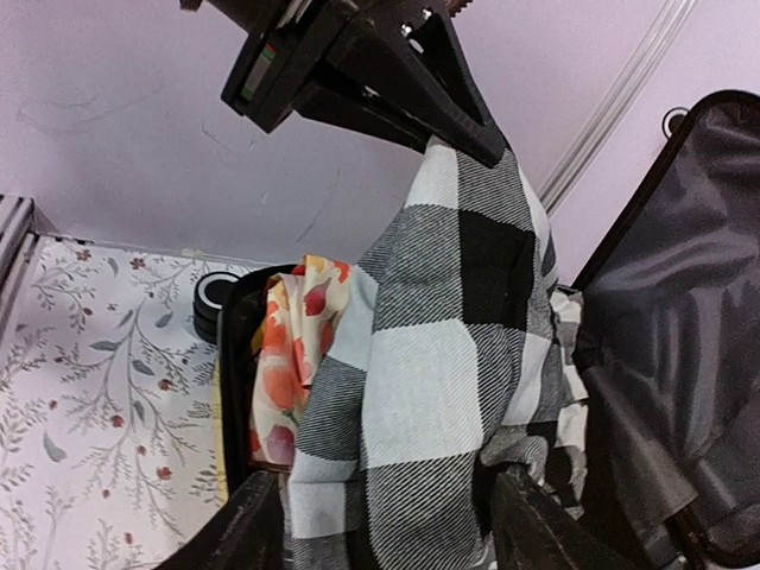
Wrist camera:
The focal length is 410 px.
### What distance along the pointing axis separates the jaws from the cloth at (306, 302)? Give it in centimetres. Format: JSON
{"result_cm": 17.0}

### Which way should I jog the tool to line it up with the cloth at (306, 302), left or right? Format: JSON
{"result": "left"}

